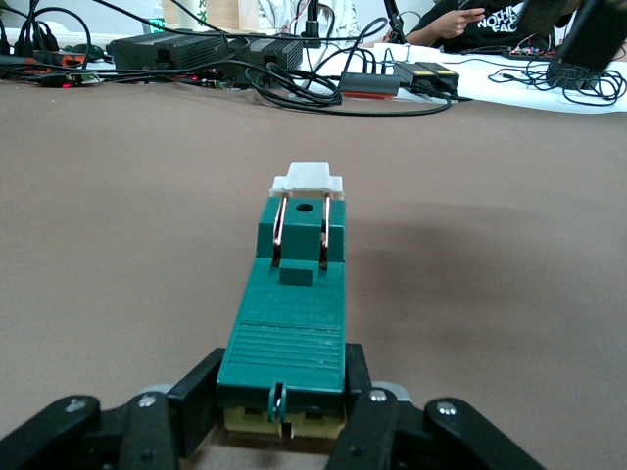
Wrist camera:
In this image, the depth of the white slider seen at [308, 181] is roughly 7.9 inches.
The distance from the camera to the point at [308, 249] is 6.8 inches.
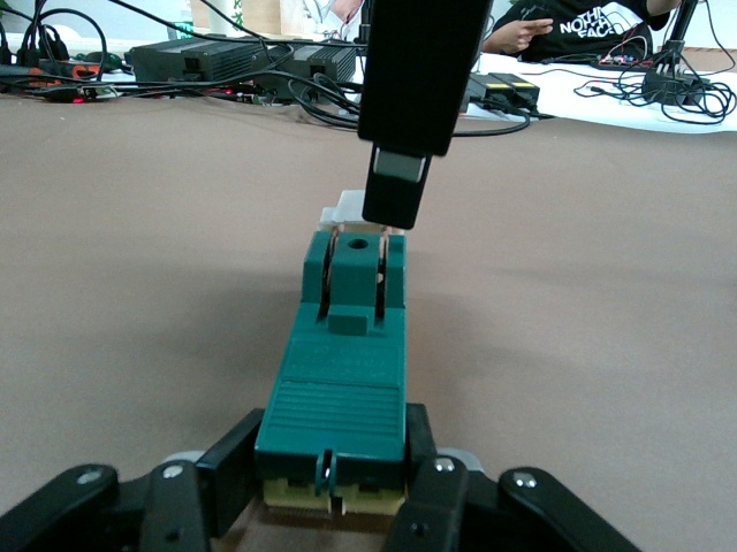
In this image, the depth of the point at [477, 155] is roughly 17.1 inches.
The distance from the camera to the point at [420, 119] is 5.7 inches.
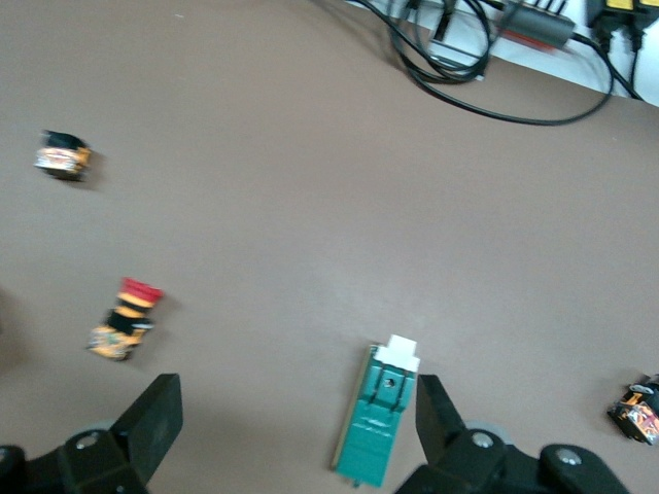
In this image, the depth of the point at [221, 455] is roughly 14.6 inches.
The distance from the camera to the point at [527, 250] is 17.4 inches.
